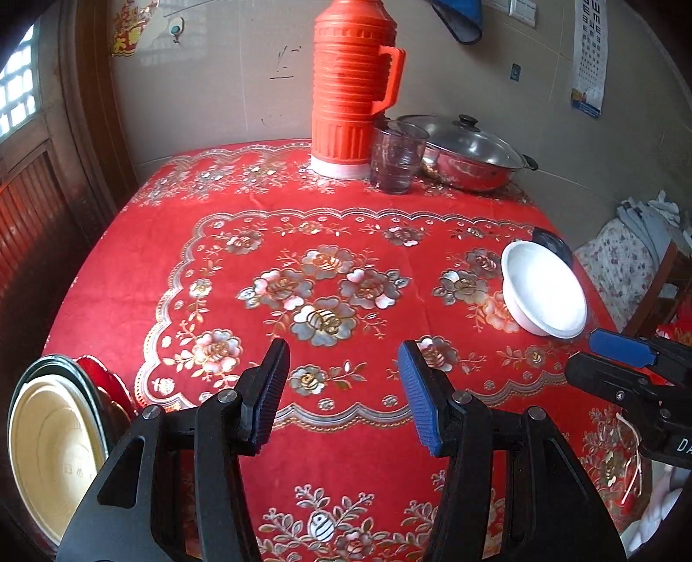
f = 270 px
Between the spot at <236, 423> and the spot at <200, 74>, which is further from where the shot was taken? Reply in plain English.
Of the spot at <200, 74> and the spot at <236, 423>, the one sitting further away is the spot at <200, 74>.

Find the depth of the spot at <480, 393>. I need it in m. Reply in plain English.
The estimated depth of the spot at <480, 393> from the camera is 0.201 m.

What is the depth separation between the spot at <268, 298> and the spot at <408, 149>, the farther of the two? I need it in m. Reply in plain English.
From the viewpoint, the spot at <408, 149> is farther than the spot at <268, 298> by approximately 0.083 m.

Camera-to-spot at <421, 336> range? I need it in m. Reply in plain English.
The distance from the camera to the spot at <421, 336> comes out to 0.239 m.

